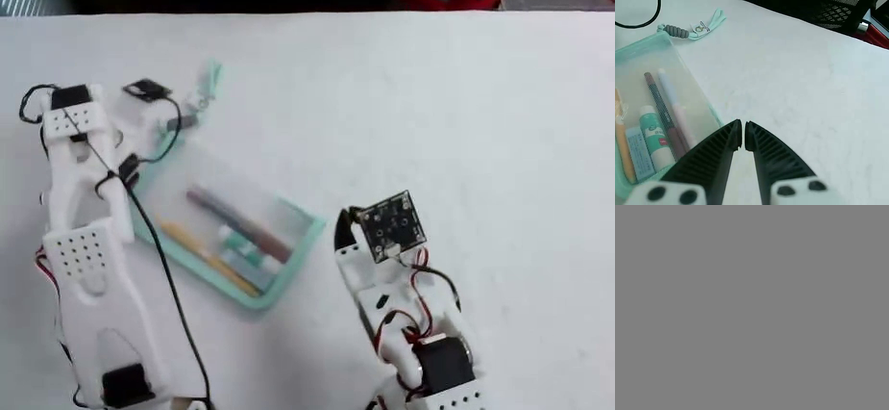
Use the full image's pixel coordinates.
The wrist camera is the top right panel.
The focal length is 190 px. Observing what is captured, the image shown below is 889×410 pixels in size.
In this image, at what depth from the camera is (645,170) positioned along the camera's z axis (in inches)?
8.49

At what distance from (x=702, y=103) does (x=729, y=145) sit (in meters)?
0.188

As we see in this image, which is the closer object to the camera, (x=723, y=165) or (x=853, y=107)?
(x=723, y=165)

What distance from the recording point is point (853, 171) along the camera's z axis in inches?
10.30

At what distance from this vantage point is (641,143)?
234 mm

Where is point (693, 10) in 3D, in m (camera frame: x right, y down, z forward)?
(-0.140, -0.205, 0.431)

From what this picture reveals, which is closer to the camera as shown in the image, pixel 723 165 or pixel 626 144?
pixel 723 165

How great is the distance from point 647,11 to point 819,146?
16.85 inches

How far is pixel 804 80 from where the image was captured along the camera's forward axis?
0.350 metres

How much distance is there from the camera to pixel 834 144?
280 millimetres

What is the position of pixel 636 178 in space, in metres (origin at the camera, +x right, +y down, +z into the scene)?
(-0.131, 0.083, 0.210)

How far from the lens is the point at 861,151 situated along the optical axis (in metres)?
0.281

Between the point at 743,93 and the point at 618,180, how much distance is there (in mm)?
191

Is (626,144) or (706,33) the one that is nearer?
(626,144)

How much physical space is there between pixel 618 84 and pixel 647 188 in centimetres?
27.2

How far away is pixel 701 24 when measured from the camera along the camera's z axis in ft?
1.319

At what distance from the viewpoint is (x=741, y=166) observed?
0.239 m
